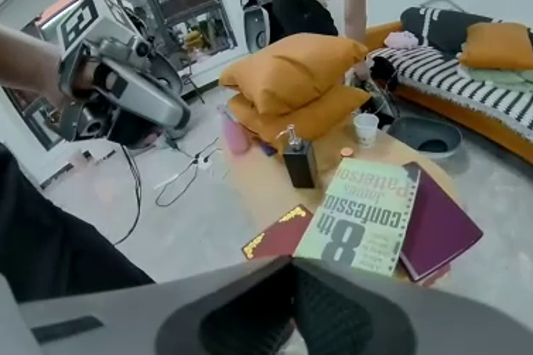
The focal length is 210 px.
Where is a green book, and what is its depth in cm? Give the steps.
Position in the image: (358, 225)
Endpoints: (322, 203), (407, 221)
Span in pixels = √((407 − 322)² + (221 − 203)²) = 87 px
Real span ≈ 16.1 cm
Distance = focal length × real span ÷ span in pixels = 210 × 16.1 ÷ 87 = 38.9 cm
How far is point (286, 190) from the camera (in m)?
0.60
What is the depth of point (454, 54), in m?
1.24
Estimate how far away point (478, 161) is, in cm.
101.5
